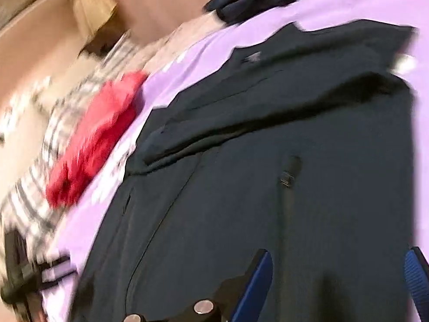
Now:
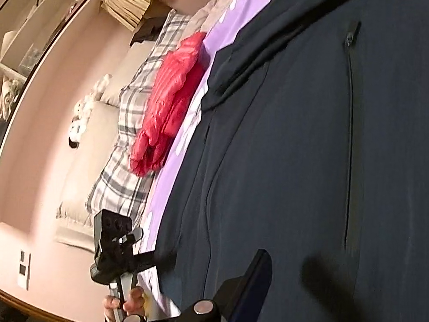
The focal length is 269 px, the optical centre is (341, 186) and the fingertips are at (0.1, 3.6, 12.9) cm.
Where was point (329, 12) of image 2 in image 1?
[274, 126]
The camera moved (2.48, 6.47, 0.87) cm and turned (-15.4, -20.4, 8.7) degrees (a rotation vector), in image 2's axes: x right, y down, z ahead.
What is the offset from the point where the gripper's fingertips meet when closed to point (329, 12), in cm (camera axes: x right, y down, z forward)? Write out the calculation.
In image 1: (274, 126)
Lens distortion: too large to triangulate
Depth ≈ 25.7 cm
Right of the camera ≈ -1.3 cm
Down from the camera ≈ -19.5 cm
Offset = (right, down, depth) - fingertips = (-1.3, -19.5, 25.7) - (0.1, 3.6, 12.9) = (-1.4, -23.1, 12.8) cm
Between the fingers? no
